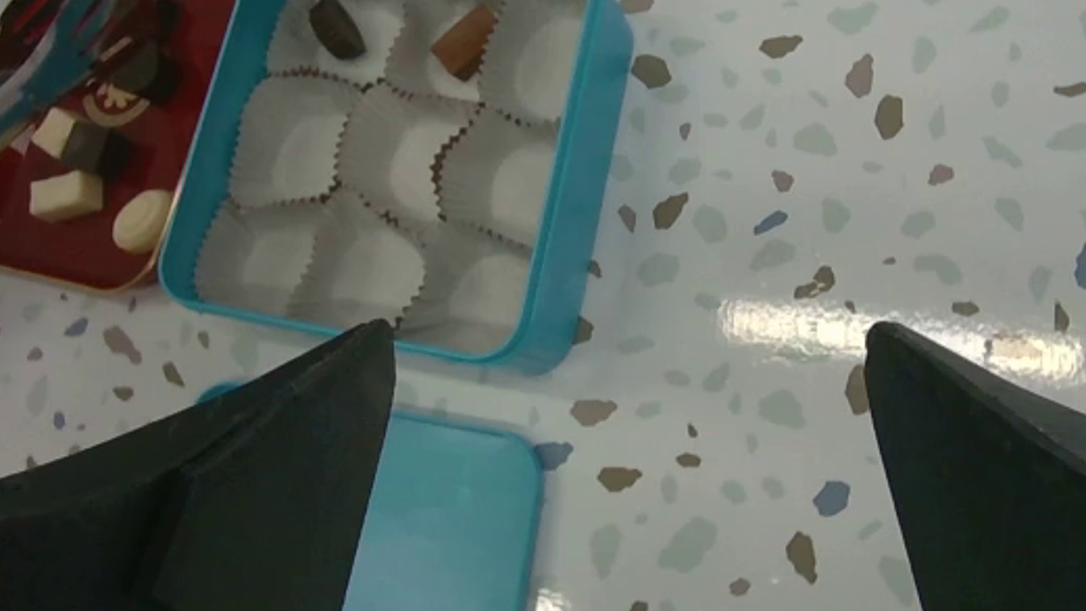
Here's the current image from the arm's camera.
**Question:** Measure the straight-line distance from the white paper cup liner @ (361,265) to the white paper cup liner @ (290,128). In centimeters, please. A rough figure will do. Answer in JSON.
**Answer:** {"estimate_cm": 9}

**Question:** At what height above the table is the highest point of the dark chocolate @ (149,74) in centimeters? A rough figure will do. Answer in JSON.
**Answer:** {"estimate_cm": 2}

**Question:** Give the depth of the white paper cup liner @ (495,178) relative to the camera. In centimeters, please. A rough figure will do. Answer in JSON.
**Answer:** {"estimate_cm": 39}

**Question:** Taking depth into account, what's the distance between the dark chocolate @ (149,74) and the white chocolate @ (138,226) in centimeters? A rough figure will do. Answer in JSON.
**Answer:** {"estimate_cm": 9}

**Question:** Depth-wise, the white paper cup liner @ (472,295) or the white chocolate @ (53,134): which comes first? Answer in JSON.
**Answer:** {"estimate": "white paper cup liner"}

